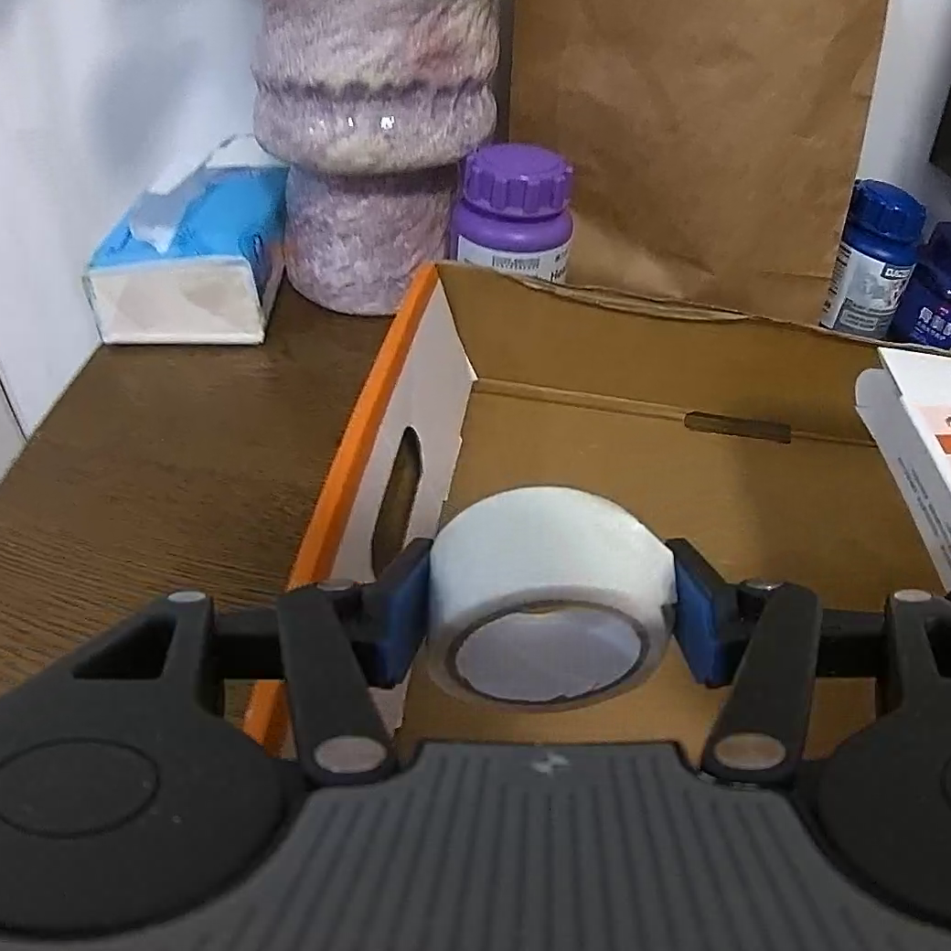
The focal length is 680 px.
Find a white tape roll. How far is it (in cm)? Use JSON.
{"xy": [549, 587], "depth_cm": 11.1}
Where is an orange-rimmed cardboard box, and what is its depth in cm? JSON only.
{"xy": [721, 426], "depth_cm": 33.8}
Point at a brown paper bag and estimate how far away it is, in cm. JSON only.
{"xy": [696, 47], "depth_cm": 31.1}
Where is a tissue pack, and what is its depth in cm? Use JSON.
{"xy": [188, 265], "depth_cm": 30.9}
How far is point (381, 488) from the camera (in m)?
0.219
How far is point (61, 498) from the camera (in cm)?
25.0
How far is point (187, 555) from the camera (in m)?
0.242
